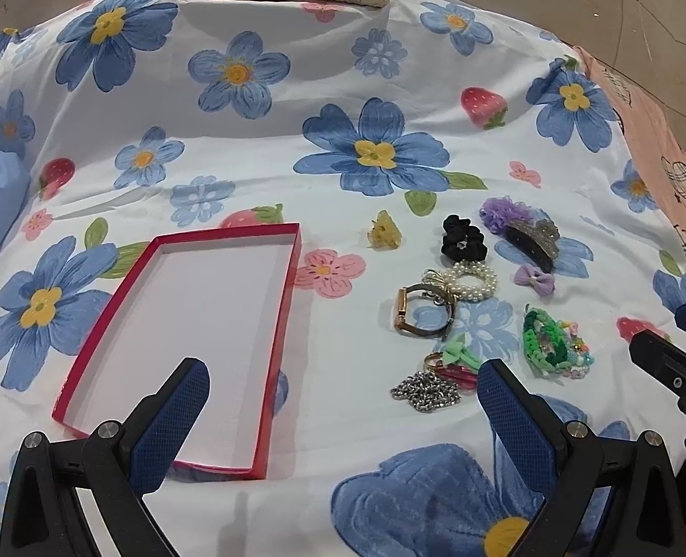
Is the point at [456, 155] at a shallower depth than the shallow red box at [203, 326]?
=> No
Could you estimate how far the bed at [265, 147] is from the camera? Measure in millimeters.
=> 525
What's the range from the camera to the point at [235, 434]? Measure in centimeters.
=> 21.3
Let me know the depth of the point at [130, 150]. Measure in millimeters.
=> 470
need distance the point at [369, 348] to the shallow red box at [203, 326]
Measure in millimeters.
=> 166
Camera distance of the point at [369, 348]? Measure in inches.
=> 10.9
